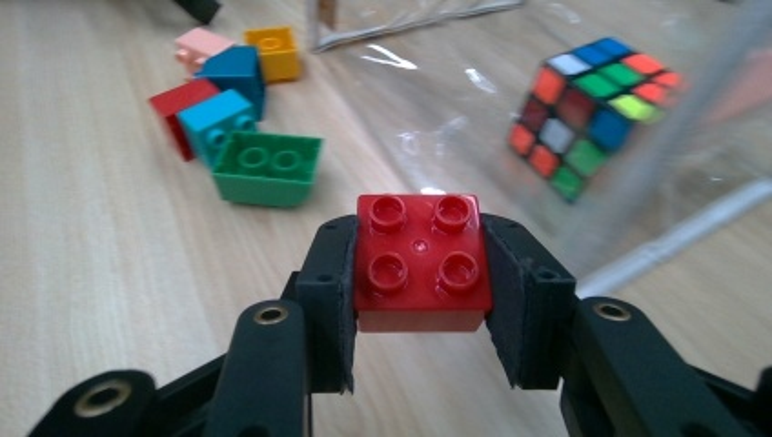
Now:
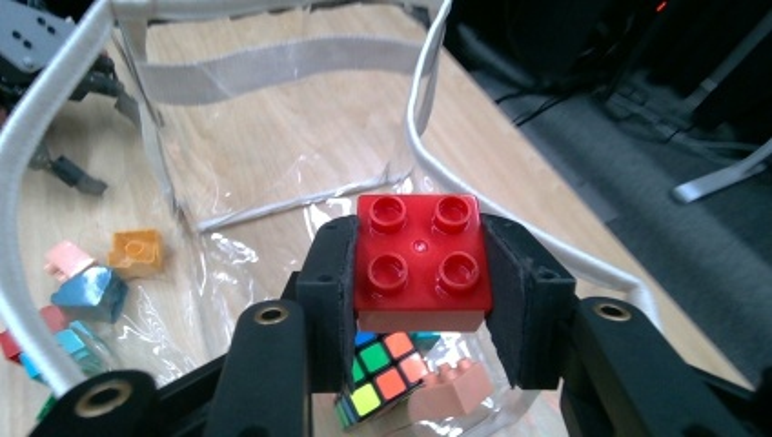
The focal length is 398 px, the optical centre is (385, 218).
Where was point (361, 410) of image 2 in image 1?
[633, 115]
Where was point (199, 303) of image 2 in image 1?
[351, 102]
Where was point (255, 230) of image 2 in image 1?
[391, 44]
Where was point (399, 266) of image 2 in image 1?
moved
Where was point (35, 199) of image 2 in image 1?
[143, 32]
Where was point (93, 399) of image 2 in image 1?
on the gripper
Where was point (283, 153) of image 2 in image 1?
out of view
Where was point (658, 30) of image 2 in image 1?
out of view
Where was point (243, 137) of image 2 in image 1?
out of view
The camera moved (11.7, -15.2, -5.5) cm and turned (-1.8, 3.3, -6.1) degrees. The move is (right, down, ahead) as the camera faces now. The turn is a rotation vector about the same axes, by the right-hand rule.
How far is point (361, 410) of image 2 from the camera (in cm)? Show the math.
In image 1: (633, 115)
Lens distortion: small
Corrected for the turn = (633, 115) rotated by (1.8, -3.3, 6.1) degrees = (614, 130)
Shift in y = 130 − 410 = -280 px
Pixels from centre = 130 − 218 = -88 px
Depth = (focal length × move down − pixels from centre × move ahead) / shift = (398 × (-15.2) − (-88) × (-5.5)) / (-280) = (-6049.6 − 484) / (-280) = -6533.6 / (-280) = 23.3 cm
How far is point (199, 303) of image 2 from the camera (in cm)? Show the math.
In image 1: (351, 102)
Lens distortion: small
Corrected for the turn = (351, 102) rotated by (1.8, -3.3, 6.1) degrees = (341, 83)
Shift in y = 83 − 303 = -220 px
Pixels from centre = 83 − 218 = -135 px
Depth = (focal length × move down − pixels from centre × move ahead) / shift = (398 × (-15.2) − (-135) × (-5.5)) / (-220) = (-6049.6 − 742.5) / (-220) = -6792.1 / (-220) = 30.9 cm
